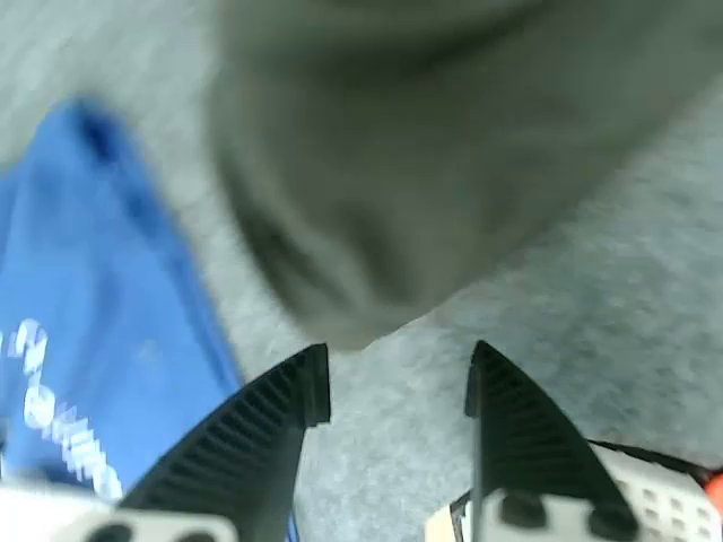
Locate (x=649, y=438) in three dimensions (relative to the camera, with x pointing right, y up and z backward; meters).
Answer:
(0.118, -0.068, -0.209)

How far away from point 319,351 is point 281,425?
0.095ft

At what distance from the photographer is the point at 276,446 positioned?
95 millimetres

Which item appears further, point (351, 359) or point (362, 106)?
point (351, 359)

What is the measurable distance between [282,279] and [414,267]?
5.5 centimetres

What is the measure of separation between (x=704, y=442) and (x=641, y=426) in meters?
0.026

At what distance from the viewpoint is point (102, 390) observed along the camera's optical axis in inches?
8.94

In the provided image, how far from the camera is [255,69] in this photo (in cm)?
19.5

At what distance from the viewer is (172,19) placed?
0.194 meters

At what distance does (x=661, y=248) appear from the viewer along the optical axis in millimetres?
194

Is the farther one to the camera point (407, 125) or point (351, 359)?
point (351, 359)

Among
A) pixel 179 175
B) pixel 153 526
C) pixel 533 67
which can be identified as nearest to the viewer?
pixel 153 526

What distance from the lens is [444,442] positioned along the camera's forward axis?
219mm

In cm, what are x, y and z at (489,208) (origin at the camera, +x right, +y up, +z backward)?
(5.0, 2.5, -19.7)

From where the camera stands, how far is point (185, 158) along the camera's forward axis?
8.07 inches

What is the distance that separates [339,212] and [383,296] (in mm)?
39

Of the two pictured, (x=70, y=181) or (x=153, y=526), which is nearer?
(x=153, y=526)

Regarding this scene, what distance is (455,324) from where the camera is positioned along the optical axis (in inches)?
8.21

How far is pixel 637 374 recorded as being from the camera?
0.670 feet

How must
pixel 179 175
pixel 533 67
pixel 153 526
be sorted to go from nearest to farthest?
pixel 153 526 < pixel 533 67 < pixel 179 175

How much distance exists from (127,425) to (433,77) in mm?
198

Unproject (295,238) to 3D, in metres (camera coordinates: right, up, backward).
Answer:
(-0.027, 0.014, -0.208)

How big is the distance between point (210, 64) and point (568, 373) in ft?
0.611
